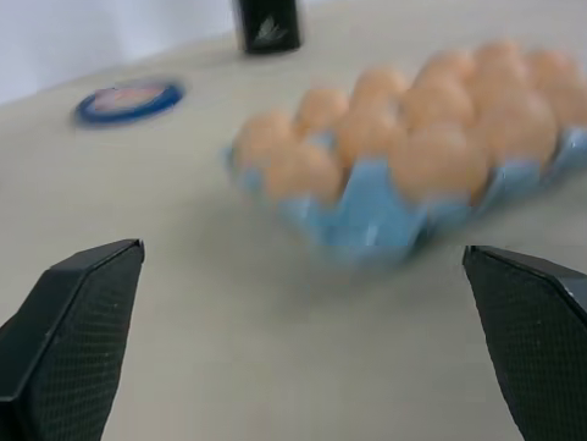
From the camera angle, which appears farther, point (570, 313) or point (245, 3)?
point (245, 3)

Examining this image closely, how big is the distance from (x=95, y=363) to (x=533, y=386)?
70 mm

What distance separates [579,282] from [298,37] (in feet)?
1.96

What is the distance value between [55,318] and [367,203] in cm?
16.9

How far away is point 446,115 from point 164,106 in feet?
1.08

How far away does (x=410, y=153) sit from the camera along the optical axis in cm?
22.6

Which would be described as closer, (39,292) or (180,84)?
(39,292)

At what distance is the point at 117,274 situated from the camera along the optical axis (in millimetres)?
86

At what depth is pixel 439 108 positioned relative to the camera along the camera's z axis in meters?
0.25

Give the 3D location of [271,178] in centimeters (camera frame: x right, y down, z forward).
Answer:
(-1.1, -2.0, 23.5)

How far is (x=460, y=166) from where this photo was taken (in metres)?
0.21

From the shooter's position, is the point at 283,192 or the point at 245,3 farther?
the point at 245,3

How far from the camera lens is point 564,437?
0.07m

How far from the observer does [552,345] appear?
0.07 metres

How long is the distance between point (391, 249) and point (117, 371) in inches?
5.49

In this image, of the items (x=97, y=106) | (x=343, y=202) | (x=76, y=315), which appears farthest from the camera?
(x=97, y=106)

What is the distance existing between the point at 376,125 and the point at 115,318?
0.18 metres

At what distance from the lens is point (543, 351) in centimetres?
7.7

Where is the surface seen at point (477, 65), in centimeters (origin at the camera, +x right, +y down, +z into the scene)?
(11.0, -9.3, 29.3)

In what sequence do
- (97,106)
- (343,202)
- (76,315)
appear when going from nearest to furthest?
(76,315) → (343,202) → (97,106)

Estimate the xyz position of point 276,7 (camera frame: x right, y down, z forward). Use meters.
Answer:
(-0.021, -0.256, 0.581)

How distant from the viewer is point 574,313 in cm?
7.0

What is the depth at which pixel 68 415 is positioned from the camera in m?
0.07
